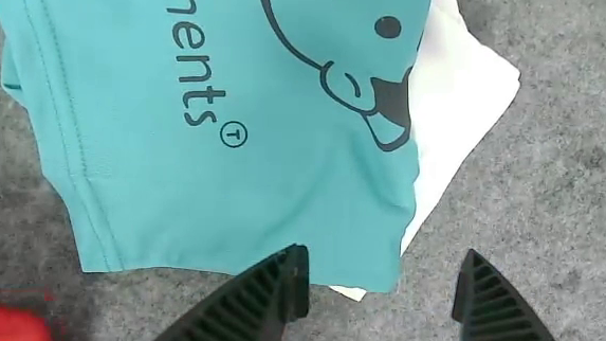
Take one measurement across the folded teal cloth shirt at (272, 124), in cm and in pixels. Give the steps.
Real size ≈ 15.3 cm
Endpoints: (29, 112), (409, 131)
Apparent size = sqrt((409 - 29)^2 + (131 - 112)^2) = 380 px
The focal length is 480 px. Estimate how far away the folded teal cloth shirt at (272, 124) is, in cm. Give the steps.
Distance = focal length * real size / apparent size = 480 * 15.3 / 380 = 19.3 cm
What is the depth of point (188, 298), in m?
0.27
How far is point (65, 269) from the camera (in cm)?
26.4
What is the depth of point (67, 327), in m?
0.27
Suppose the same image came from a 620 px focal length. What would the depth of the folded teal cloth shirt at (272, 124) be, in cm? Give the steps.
Distance = focal length * real size / apparent size = 620 * 15.3 / 380 = 25.0 cm
